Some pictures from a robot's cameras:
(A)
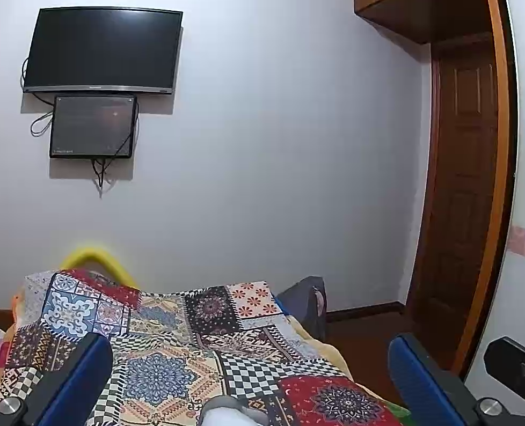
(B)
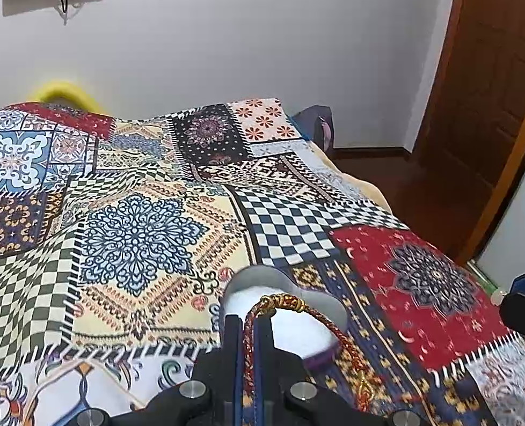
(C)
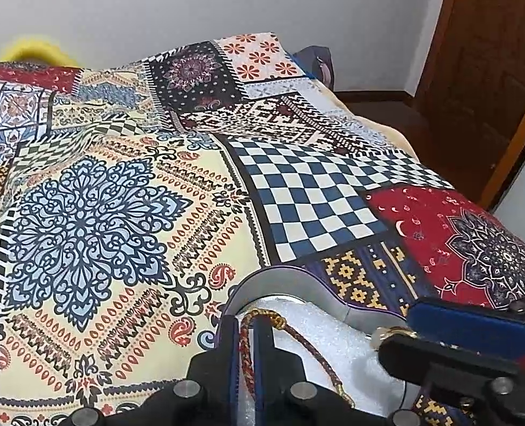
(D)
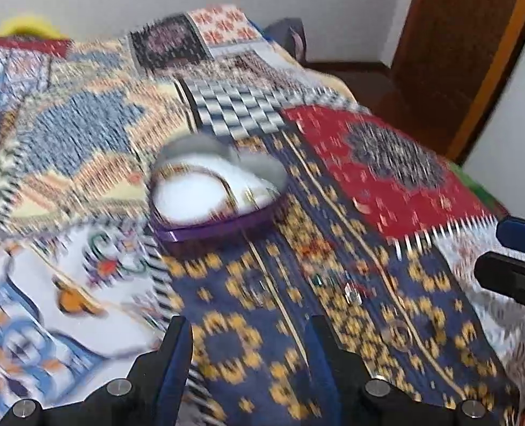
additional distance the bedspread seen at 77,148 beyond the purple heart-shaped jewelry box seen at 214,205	0.04 meters
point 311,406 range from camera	0.15 meters
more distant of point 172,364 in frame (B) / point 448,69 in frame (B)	Point 448,69 in frame (B)
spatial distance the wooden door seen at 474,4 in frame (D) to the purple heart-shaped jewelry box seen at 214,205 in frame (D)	1.93 meters
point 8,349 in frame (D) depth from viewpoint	0.12 meters
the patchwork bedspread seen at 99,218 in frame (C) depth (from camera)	0.19 meters
